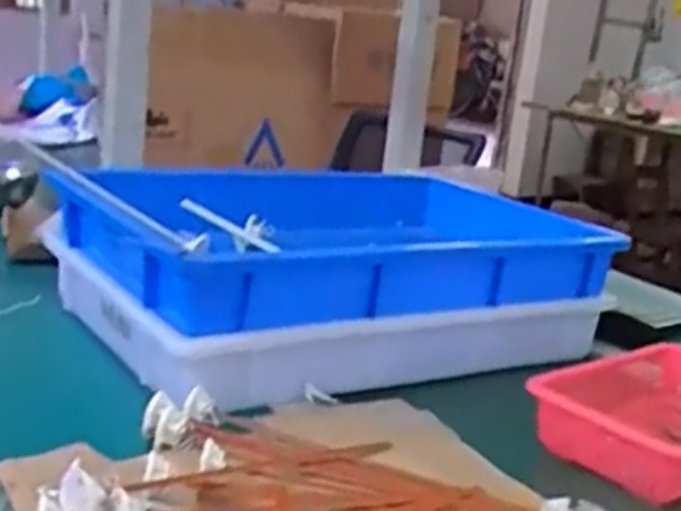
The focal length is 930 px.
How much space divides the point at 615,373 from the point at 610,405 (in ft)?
0.111

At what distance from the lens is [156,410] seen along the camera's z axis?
740 mm

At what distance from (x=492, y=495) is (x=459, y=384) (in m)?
0.302

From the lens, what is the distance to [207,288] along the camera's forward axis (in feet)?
2.708

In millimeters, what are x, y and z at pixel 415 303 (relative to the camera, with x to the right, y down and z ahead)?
(74, 48, 926)

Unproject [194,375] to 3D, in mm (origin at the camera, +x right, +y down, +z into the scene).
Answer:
(-130, 107, 834)

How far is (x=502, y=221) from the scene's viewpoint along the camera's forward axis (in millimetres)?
1352

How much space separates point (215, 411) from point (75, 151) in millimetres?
1665

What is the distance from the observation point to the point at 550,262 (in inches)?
39.65

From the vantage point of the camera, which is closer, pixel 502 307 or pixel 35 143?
pixel 502 307

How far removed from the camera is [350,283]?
86.3 centimetres

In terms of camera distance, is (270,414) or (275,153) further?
(275,153)

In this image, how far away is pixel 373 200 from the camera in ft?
4.294

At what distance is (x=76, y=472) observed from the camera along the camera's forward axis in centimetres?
59.6

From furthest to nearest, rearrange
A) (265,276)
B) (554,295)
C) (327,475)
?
(554,295) > (265,276) > (327,475)

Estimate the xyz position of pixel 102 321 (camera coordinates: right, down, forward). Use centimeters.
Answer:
(-25.0, 6.9, 98.7)

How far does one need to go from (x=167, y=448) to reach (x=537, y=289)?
18.23 inches

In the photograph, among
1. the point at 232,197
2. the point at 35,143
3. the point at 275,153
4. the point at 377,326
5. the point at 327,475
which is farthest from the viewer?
the point at 35,143

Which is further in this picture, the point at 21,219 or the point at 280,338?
the point at 21,219

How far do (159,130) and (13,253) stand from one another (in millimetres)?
330

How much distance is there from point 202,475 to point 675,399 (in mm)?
562

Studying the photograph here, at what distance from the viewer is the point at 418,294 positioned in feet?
3.027

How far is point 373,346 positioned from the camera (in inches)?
36.95
